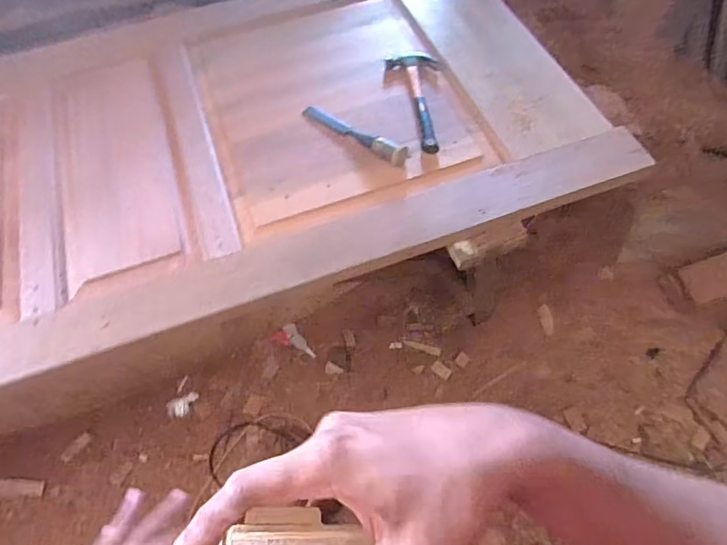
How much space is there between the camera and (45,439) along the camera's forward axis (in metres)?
1.55

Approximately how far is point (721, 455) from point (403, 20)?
1.49 meters

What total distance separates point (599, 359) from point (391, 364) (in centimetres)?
66.0

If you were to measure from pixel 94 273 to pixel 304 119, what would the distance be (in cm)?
50.7

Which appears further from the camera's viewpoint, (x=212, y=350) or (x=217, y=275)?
(x=212, y=350)

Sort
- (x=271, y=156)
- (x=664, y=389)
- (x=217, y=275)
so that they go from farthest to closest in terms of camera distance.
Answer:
(x=664, y=389), (x=271, y=156), (x=217, y=275)

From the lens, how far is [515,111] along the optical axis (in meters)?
1.03

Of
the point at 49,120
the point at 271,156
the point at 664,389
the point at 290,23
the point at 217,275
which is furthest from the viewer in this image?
the point at 664,389

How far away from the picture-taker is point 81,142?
3.536 feet

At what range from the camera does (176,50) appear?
1.27 metres

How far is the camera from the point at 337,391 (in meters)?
1.66

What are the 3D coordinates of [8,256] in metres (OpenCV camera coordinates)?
(-0.646, -0.030, 0.924)

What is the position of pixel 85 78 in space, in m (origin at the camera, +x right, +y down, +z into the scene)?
(-0.674, -0.470, 1.233)

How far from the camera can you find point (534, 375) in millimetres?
1639

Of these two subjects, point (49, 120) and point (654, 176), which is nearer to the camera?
point (49, 120)

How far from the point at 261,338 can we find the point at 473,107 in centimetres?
101.2

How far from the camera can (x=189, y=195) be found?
96.8 centimetres

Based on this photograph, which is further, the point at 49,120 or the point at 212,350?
the point at 212,350

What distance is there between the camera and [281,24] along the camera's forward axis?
4.305ft

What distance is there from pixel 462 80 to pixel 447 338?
844 mm

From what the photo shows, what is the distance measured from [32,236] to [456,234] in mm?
780

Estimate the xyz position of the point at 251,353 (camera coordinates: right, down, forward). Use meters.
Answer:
(-0.368, 0.268, 1.673)

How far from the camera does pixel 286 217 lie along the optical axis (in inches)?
36.19
